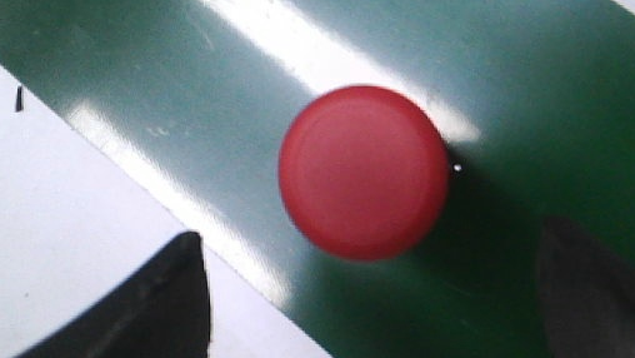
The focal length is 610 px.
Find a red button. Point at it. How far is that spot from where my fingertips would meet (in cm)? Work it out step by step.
Where the fingertips would meet: pixel (381, 273), depth: about 11.7 cm
Red button: pixel (363, 159), depth: about 13.3 cm
Ahead = object depth - fingertip depth = 13.3 - 11.7 = 1.6 cm
Right of the fingertips: about -0.4 cm
Down from the fingertips: about -2.0 cm
Total distance = sqrt(ahead^2 + right^2 + down^2) = sqrt(1.6^2 + (-0.4)^2 + (-2.0)^2) = 2.6 cm
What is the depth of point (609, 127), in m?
0.20
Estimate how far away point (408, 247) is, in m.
0.13
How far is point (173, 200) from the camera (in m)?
0.21
